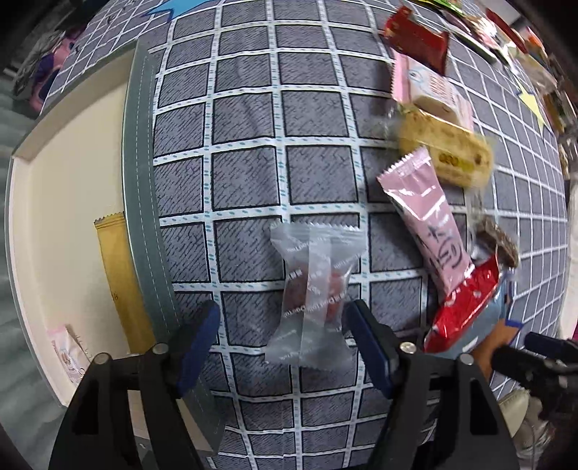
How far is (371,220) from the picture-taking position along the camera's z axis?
0.117m

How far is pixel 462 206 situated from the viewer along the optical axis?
0.116 meters

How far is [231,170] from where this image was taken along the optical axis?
0.371ft

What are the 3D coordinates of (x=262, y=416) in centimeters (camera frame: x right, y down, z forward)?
(-1.8, 13.0, 13.1)

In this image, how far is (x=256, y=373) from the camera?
126 mm

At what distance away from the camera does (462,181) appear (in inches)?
4.24

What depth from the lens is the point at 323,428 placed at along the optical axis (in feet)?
0.431

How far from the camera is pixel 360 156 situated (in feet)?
0.369

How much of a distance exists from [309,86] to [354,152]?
1.97 inches

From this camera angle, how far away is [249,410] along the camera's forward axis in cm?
13.0

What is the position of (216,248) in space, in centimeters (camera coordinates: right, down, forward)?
(-3.8, 0.2, 11.7)

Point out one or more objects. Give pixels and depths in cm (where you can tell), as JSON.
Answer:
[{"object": "small pink-white packet", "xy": [68, 354]}, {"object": "yellow cake bar", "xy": [448, 152], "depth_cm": 10.2}, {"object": "gold packet", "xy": [119, 274], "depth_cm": 11.1}, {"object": "red packet", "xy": [466, 303], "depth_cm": 10.8}, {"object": "cream box", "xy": [65, 202]}, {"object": "pink packet", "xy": [429, 224], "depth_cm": 10.5}]

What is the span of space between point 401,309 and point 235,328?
0.335ft

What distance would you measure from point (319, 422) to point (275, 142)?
198mm

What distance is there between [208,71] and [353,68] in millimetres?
95
